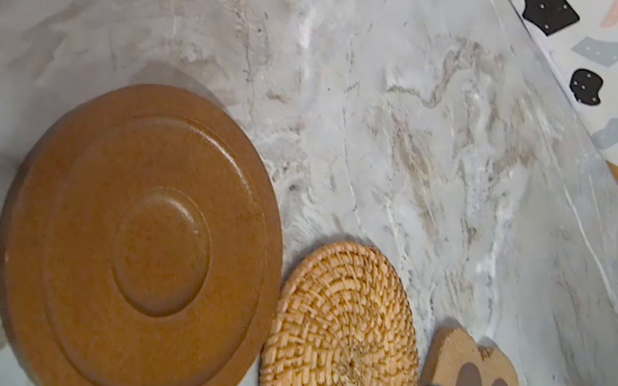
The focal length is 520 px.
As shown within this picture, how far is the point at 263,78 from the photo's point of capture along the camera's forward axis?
0.754 ft

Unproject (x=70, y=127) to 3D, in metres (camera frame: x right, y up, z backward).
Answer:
(-0.075, 0.019, -0.151)

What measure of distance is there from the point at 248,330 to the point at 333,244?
65mm

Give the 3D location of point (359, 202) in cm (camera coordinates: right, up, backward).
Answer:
(2.2, -0.4, -27.6)

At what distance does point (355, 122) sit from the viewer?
0.278m

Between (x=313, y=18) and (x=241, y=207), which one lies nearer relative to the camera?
(x=241, y=207)

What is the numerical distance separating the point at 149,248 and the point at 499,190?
28.4 centimetres

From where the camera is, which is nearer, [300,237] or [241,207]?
[241,207]

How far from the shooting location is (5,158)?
14.6cm

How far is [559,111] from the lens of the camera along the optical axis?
19.27 inches

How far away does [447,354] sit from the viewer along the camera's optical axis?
0.314m

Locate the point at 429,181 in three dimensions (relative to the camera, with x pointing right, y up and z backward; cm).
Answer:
(6.6, 0.8, -32.5)

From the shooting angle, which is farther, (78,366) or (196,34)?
(196,34)

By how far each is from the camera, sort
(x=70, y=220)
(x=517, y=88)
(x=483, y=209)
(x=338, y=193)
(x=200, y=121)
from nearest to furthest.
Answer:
(x=70, y=220) → (x=200, y=121) → (x=338, y=193) → (x=483, y=209) → (x=517, y=88)

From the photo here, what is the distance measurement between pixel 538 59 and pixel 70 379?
43.5 centimetres

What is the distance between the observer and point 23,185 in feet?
0.460

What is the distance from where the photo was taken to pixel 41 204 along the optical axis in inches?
5.67

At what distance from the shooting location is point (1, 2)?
0.476 feet

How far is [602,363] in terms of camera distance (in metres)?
0.504

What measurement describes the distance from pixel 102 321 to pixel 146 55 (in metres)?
0.090

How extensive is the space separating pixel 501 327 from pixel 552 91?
0.681 feet

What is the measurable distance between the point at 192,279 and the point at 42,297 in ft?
0.182

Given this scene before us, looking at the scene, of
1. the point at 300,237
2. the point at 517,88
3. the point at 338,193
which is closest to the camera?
the point at 300,237
